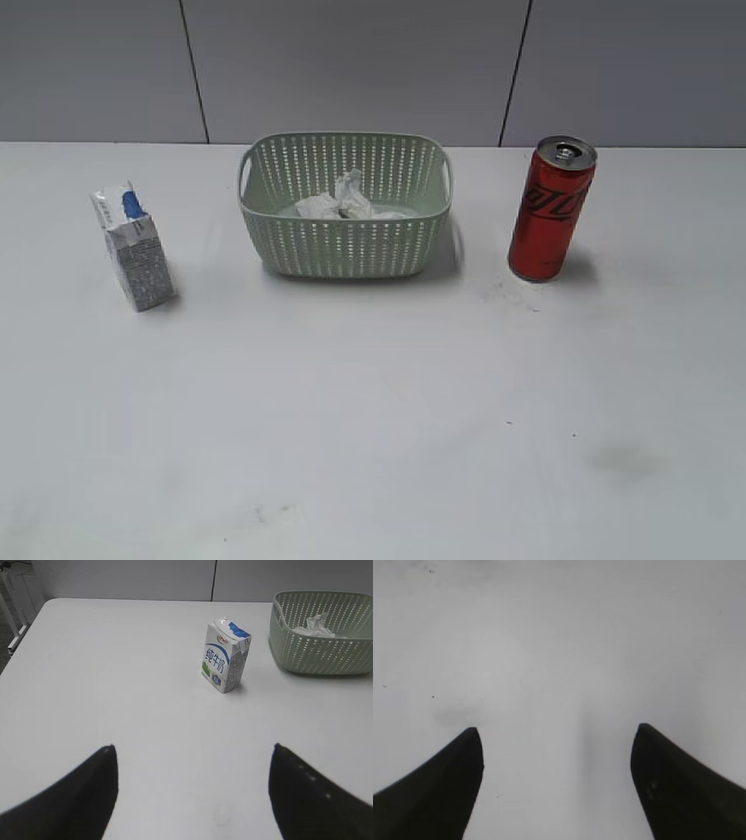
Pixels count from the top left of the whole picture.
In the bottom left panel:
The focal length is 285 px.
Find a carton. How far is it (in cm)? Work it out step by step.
Pixel: (226, 657)
Opposite edges: (218, 689), (231, 621)
Apparent span = sqrt((231 - 218)**2 + (689 - 621)**2) = 69 px
Actual span ~ 11.5 cm
Depth = focal length * actual span / apparent span = 285 * 11.5 / 69 = 47.5 cm
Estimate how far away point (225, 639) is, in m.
0.43
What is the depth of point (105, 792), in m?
0.10
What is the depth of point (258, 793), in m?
0.36
